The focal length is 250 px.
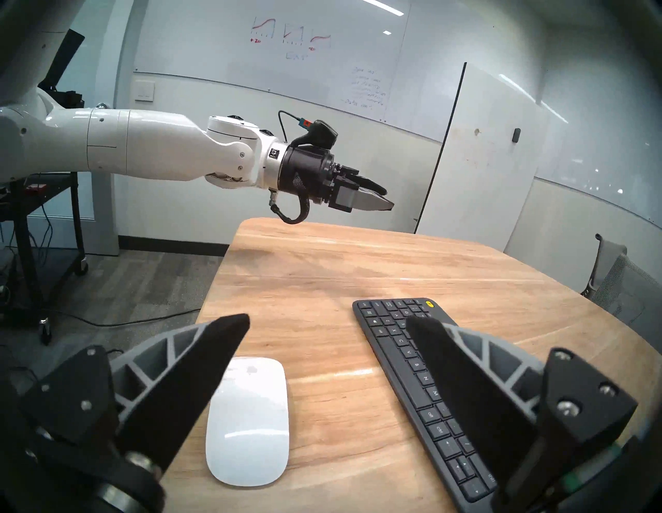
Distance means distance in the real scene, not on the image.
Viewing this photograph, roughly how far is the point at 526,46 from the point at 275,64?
2.52 metres

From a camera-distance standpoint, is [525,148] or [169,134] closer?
[169,134]

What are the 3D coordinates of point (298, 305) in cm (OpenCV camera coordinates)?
(-3.9, 7.3, 33.6)

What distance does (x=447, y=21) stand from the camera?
1664mm

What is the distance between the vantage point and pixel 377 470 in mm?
161

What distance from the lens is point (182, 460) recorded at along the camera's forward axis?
0.14 meters

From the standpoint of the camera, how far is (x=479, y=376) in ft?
0.21

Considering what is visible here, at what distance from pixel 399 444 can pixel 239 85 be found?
1932 millimetres

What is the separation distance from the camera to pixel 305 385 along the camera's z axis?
0.22m

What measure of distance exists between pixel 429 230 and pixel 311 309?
201.4 centimetres

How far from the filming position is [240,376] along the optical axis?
198 millimetres

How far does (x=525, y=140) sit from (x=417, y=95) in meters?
1.10

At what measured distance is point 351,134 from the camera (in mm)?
1857

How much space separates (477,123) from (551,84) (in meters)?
1.47

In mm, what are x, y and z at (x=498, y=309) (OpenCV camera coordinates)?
(326, 113, 447)

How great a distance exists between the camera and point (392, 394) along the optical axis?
23.1 centimetres

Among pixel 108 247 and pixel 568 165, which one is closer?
pixel 108 247

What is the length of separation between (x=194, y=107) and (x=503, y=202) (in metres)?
2.68

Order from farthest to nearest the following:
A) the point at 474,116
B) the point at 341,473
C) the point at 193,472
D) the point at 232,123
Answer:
the point at 474,116, the point at 232,123, the point at 341,473, the point at 193,472

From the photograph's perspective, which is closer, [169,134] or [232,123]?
[169,134]

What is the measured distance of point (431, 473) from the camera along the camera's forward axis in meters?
0.16

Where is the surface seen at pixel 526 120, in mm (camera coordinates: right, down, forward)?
(1758, -1150, 1901)

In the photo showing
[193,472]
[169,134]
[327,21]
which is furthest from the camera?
[327,21]
